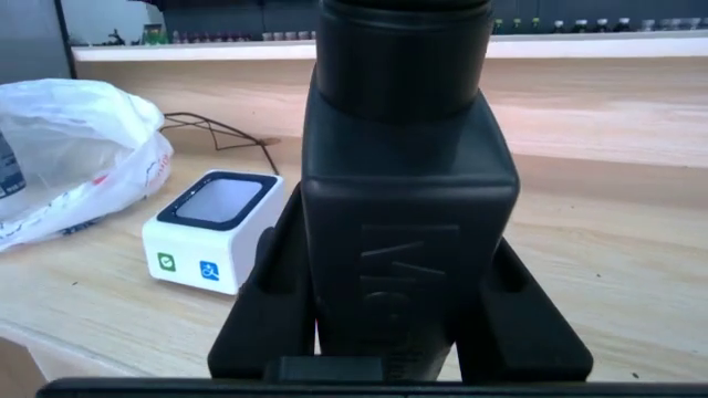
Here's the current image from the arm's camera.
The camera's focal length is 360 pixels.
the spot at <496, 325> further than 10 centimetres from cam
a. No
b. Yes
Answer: a
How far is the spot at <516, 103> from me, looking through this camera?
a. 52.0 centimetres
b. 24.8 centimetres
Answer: a
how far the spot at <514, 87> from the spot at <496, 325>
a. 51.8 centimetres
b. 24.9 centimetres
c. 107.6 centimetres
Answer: a
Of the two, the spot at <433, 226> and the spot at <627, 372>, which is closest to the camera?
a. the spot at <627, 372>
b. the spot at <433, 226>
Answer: b
